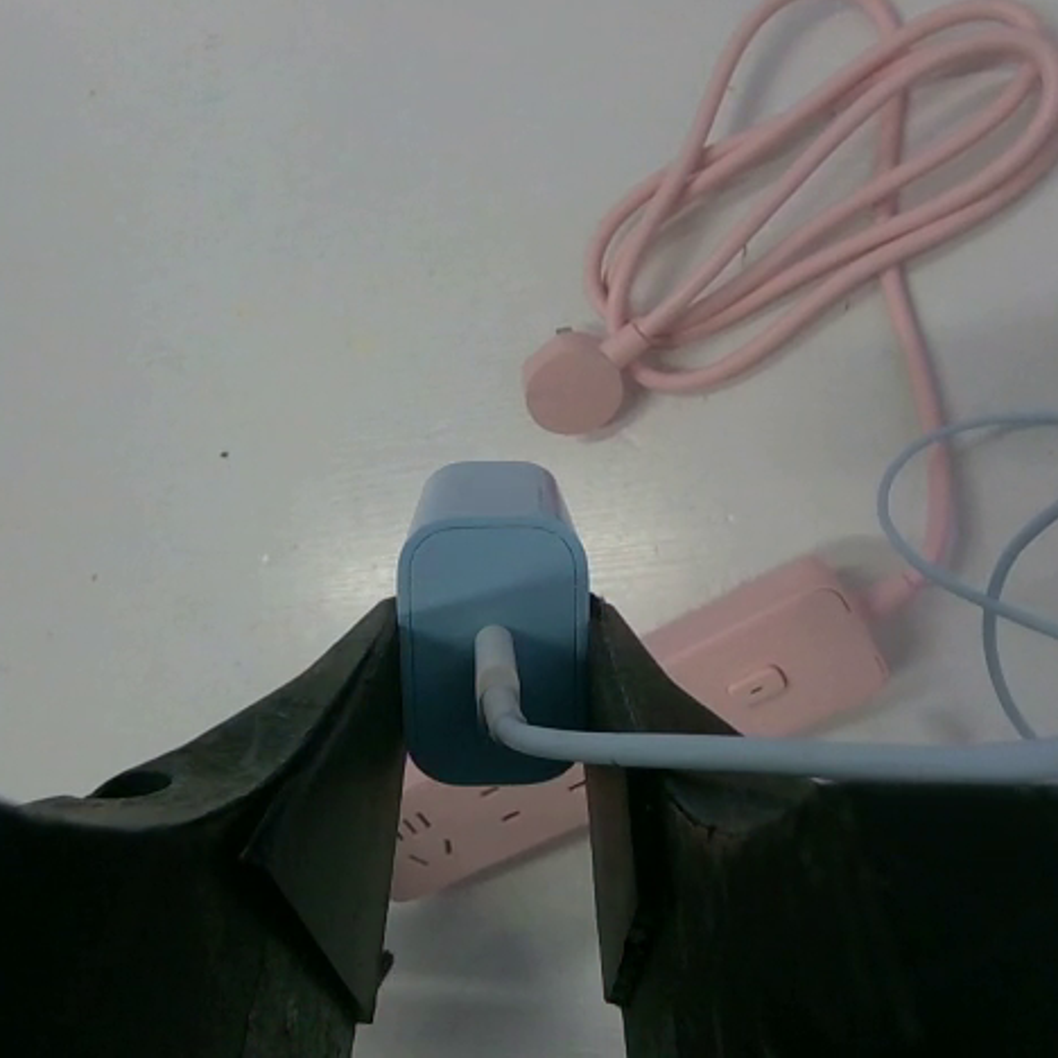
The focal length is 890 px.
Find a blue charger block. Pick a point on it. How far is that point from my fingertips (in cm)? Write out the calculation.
Where the fingertips would meet: pixel (497, 621), depth ≈ 14.9 cm
Blue charger block: pixel (493, 554), depth ≈ 12.5 cm
Forward = object depth − fingertip depth = 12.5 − 14.9 = -2.4 cm
Right of the fingertips ≈ 0.0 cm
Down from the fingertips ≈ -1.2 cm
Distance = √(forward² + right² + down²) = √((-2.4)² + 0.0² + (-1.2)²) = 2.7 cm
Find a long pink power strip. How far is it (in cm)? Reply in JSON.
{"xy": [778, 656], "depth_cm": 29.3}
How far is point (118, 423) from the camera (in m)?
0.451
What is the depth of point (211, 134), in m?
0.450
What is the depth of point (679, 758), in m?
0.078
